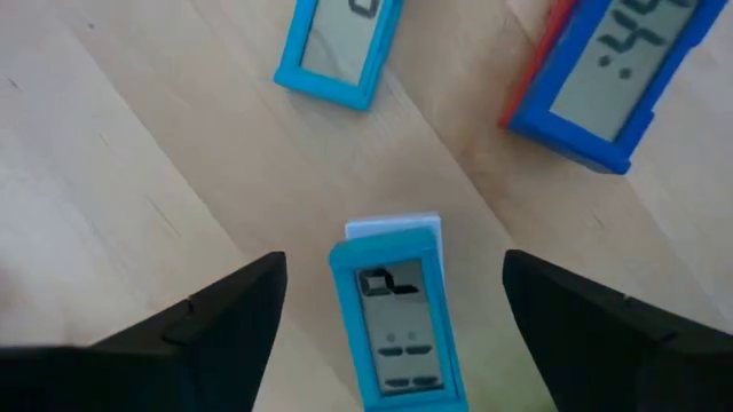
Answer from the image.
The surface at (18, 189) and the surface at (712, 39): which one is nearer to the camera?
the surface at (712, 39)

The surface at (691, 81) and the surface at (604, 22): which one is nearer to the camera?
the surface at (604, 22)

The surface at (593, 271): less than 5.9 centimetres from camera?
no

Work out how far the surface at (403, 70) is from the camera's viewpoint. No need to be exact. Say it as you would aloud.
fourteen centimetres

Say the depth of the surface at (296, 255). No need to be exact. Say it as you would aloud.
fifteen centimetres

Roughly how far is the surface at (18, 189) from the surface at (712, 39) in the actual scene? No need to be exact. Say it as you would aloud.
twenty-eight centimetres

